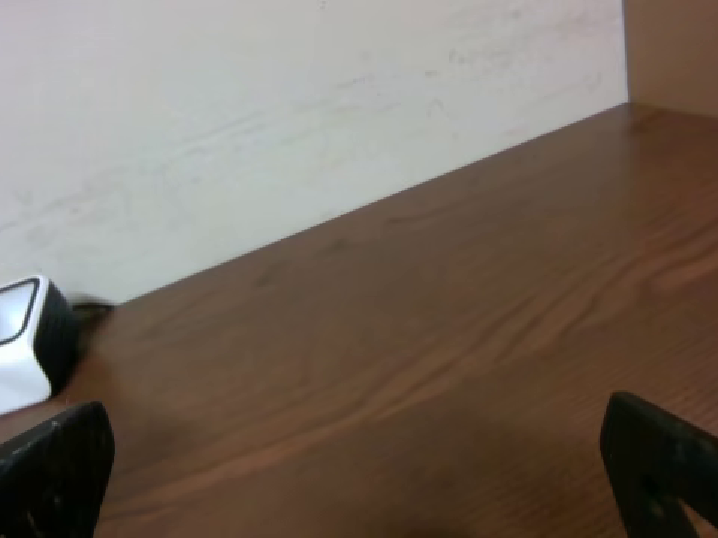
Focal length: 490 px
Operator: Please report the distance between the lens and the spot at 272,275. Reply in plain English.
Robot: The estimated depth of the spot at 272,275 from the camera is 53.3 cm.
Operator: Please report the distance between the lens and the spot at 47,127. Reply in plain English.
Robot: The estimated depth of the spot at 47,127 from the camera is 48.3 cm.
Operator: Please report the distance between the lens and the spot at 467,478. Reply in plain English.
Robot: The estimated depth of the spot at 467,478 from the camera is 26.4 cm.
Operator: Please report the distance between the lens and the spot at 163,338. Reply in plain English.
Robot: The estimated depth of the spot at 163,338 from the camera is 48.9 cm.
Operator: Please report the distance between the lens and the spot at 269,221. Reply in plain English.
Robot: The estimated depth of the spot at 269,221 from the camera is 58.5 cm.
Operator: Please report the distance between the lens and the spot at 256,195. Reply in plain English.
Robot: The estimated depth of the spot at 256,195 from the camera is 56.6 cm.
